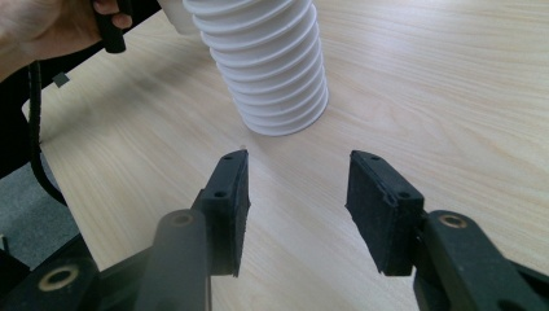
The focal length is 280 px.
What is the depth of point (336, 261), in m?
0.177
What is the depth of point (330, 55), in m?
0.303
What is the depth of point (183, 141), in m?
0.285
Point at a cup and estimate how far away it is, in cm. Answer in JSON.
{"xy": [259, 34], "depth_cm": 18.0}
